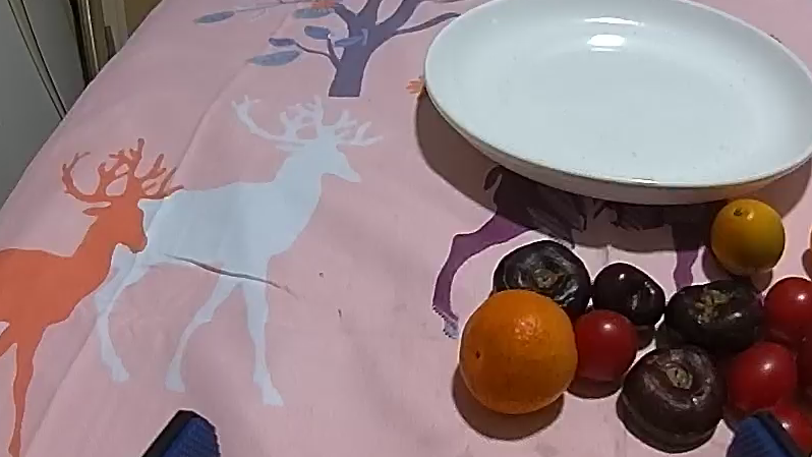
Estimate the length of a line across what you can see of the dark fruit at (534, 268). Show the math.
Physical span ≈ 4.1 cm
Opposite edges: (503, 258), (590, 288)
Span in pixels = √((590 - 503)² + (288 - 258)²) = 92 px
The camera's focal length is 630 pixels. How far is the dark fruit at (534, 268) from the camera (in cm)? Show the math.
Distance = focal length × physical span / span in pixels = 630 × 4.1 / 92 = 28.1 cm
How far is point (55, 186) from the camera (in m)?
0.350
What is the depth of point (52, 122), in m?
1.355
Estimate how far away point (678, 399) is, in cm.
22.5
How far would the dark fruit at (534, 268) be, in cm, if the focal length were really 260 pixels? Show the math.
Distance = focal length × physical span / span in pixels = 260 × 4.1 / 92 = 11.6 cm
